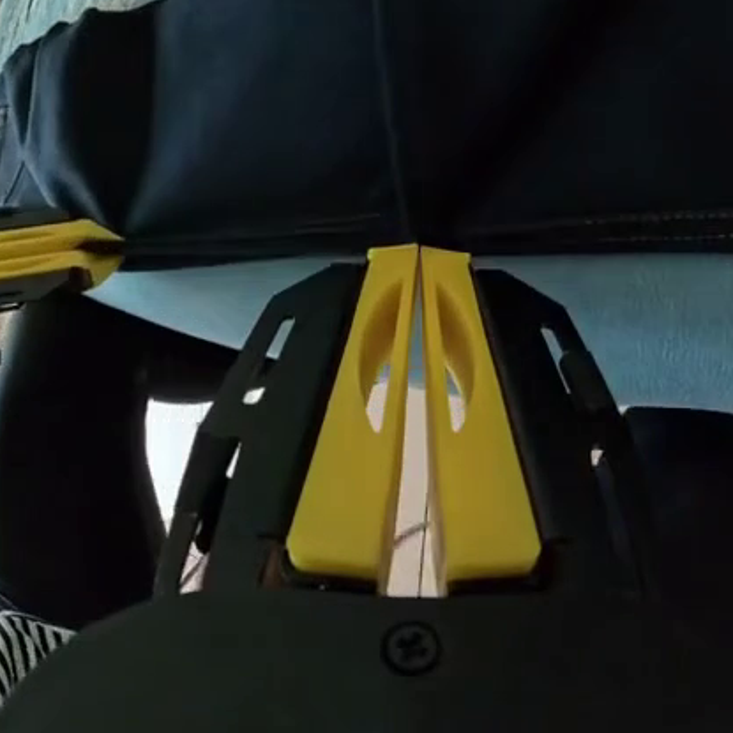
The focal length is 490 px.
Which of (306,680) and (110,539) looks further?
(110,539)

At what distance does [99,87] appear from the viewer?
0.355m

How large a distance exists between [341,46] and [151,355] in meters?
0.424

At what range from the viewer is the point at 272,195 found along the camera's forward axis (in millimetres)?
263

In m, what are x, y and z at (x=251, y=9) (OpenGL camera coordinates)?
(-0.084, 0.234, -0.272)

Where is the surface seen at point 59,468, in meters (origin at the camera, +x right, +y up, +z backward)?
(-0.293, -0.108, -0.429)

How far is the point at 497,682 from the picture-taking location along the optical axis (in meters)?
0.048

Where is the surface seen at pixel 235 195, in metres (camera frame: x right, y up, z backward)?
(-0.080, 0.099, -0.279)

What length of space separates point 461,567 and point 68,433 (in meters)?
0.491

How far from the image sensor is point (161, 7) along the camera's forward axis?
0.338 m

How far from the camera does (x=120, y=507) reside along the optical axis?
447 millimetres

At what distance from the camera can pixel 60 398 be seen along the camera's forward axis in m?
0.456

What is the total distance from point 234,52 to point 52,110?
0.224m

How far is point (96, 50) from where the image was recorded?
1.157ft

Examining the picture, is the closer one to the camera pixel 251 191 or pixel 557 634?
pixel 557 634

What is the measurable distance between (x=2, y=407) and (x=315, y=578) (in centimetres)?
51.9

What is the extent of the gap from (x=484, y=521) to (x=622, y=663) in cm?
2.7

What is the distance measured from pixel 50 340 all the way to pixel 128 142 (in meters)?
0.239

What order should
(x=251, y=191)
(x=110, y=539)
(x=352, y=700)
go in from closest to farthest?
(x=352, y=700) < (x=251, y=191) < (x=110, y=539)

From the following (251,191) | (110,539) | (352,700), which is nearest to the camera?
(352,700)

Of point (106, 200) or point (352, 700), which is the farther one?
point (106, 200)

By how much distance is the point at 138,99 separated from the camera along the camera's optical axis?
0.349 metres

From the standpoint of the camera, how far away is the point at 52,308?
48.0 centimetres
